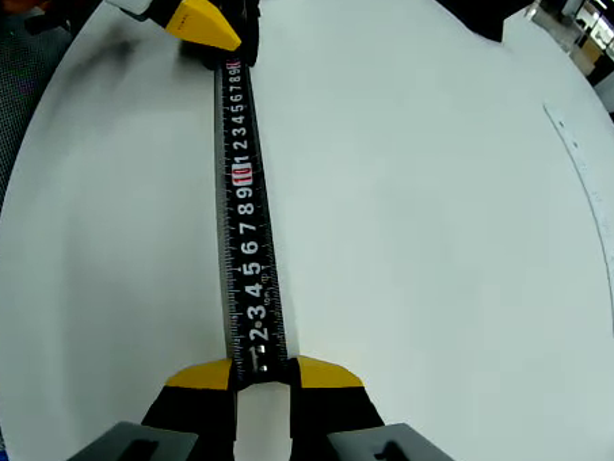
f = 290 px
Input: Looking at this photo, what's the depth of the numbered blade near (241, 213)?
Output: roughly 126 millimetres
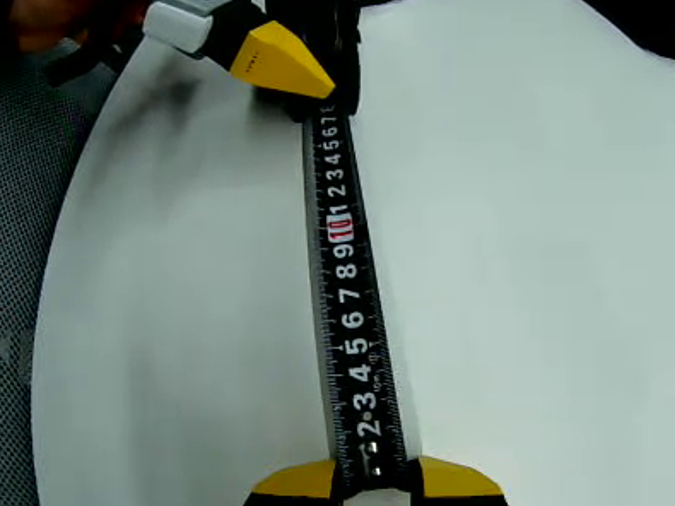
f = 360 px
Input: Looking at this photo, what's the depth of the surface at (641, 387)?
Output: roughly 114 millimetres
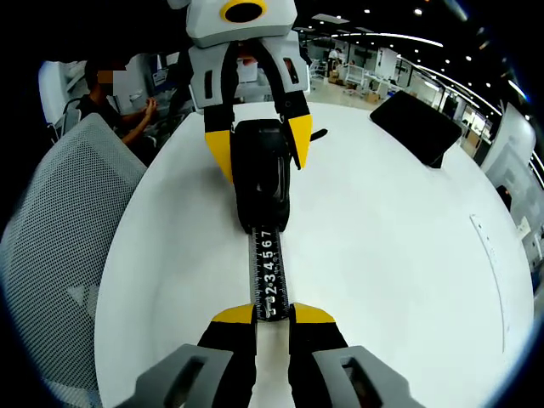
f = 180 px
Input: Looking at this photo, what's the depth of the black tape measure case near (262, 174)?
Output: roughly 137 millimetres
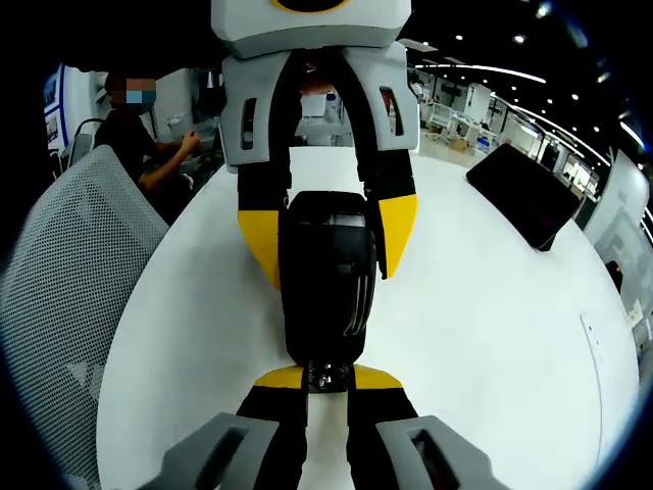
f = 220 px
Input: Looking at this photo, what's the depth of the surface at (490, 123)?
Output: roughly 3211 millimetres
